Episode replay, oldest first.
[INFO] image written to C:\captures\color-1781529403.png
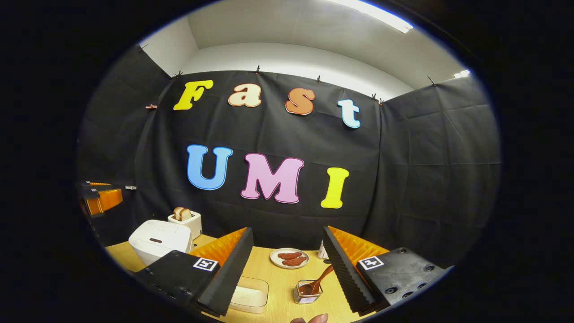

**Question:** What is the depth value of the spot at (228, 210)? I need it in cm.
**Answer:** 83.3 cm

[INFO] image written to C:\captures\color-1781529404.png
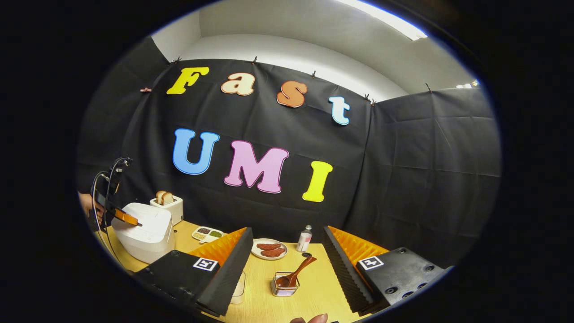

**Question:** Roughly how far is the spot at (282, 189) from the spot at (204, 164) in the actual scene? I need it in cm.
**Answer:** 53.0 cm

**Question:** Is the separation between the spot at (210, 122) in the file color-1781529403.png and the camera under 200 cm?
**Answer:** yes

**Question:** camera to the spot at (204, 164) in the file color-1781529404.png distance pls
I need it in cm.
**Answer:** 80.4 cm

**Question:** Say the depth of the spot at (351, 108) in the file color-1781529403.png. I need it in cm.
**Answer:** 99.0 cm

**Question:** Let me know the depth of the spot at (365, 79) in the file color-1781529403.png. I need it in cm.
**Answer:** 115.0 cm

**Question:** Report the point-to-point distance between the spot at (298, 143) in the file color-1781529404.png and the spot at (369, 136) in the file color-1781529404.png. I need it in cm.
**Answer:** 63.3 cm

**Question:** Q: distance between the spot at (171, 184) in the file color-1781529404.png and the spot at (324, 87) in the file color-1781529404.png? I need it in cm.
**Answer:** 142.9 cm

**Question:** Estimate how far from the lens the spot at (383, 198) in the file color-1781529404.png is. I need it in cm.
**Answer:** 76.2 cm

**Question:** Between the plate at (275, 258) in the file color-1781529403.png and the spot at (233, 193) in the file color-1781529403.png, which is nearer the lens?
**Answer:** the plate at (275, 258) in the file color-1781529403.png

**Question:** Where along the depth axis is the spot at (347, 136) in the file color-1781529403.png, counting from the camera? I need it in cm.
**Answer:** 96.0 cm

